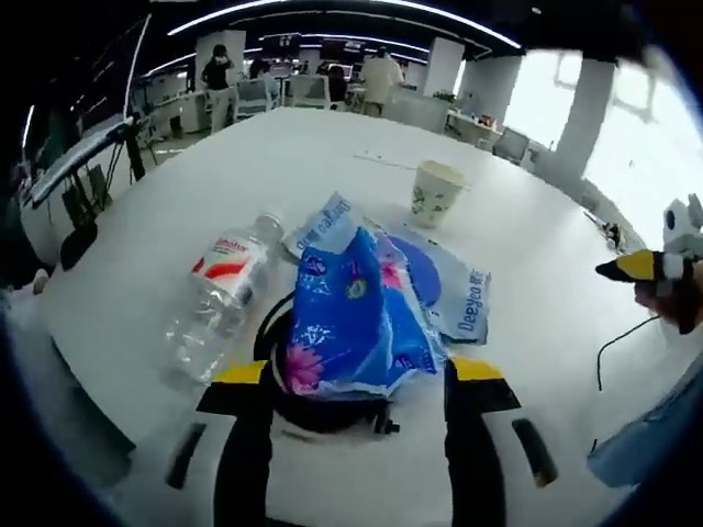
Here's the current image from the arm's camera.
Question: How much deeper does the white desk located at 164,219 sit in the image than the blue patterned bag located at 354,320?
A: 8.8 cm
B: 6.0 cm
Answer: A: 8.8 cm

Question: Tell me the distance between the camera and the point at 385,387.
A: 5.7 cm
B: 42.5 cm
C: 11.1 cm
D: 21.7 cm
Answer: C: 11.1 cm

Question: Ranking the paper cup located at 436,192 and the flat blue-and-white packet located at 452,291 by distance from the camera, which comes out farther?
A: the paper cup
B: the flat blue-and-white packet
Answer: A: the paper cup

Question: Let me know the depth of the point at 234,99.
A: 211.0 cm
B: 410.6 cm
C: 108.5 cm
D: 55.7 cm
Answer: A: 211.0 cm

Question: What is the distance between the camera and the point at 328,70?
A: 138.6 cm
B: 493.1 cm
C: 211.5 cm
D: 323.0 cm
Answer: C: 211.5 cm

